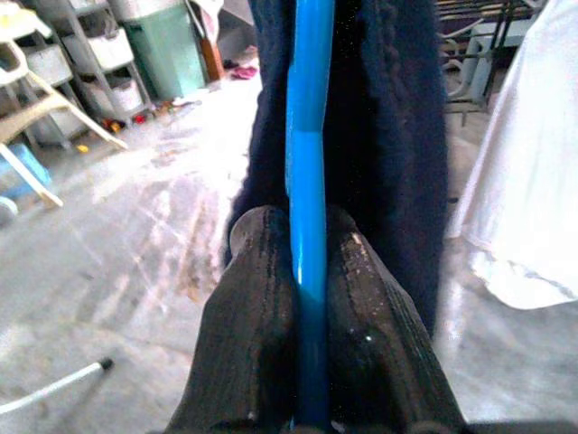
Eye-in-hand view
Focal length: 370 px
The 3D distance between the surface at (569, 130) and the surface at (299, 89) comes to 67.6 centimetres.
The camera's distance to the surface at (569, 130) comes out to 57.6 centimetres.
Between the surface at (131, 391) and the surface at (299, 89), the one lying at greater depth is the surface at (131, 391).
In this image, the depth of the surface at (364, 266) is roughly 6.7 centimetres.
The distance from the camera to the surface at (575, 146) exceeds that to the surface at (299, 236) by 50.5 centimetres.
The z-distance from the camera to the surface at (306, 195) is 7.3 centimetres.
